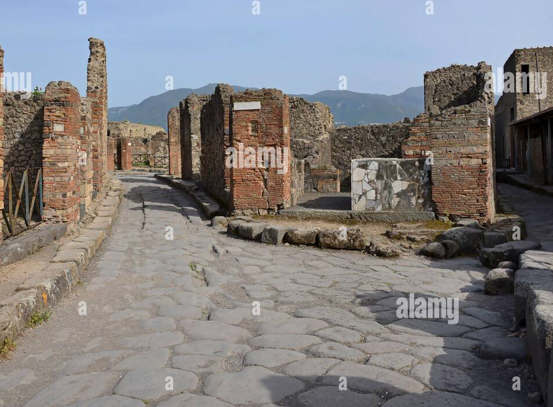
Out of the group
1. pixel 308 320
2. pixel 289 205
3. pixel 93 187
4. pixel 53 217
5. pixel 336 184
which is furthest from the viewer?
pixel 336 184

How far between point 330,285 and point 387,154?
14.1 meters

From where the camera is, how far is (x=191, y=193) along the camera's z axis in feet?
48.7

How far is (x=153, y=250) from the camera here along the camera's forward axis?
803 cm

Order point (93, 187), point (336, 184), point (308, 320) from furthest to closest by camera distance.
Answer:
point (336, 184), point (93, 187), point (308, 320)

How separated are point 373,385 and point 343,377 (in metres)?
0.20

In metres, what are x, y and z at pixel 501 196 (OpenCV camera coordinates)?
(7.73, -0.26, 17.85)

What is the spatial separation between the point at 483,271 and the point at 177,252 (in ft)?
14.4

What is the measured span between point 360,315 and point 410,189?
5.69 m

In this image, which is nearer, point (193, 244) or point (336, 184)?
point (193, 244)

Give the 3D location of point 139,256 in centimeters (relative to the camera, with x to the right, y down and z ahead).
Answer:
(-206, 80, 762)

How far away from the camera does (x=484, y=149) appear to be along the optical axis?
9604 mm

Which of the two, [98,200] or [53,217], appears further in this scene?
[98,200]

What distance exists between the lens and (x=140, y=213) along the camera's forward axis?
488 inches

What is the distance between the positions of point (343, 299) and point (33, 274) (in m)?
3.38

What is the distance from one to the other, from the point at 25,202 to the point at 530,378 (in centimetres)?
741

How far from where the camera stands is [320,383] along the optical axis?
129 inches

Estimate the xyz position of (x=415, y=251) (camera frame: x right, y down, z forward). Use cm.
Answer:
(215, 75, 806)

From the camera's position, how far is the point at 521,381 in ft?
11.1

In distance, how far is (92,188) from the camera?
42.6 ft

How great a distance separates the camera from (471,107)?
9.91 meters

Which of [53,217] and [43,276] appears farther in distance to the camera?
[53,217]

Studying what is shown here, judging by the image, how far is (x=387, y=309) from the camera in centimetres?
513
